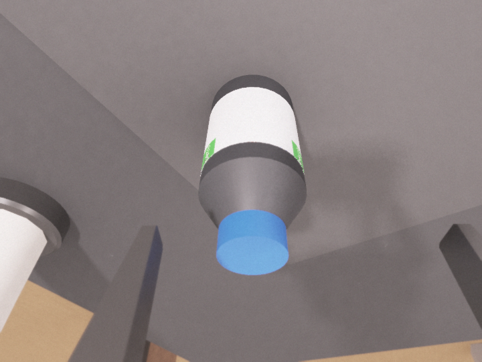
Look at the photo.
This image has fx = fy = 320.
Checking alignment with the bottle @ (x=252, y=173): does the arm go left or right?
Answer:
Left.
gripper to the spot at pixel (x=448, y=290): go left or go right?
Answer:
Right.
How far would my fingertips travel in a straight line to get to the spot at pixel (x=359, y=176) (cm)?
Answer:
Approx. 16.6 cm.
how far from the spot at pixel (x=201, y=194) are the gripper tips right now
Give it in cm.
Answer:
Approx. 6.5 cm.
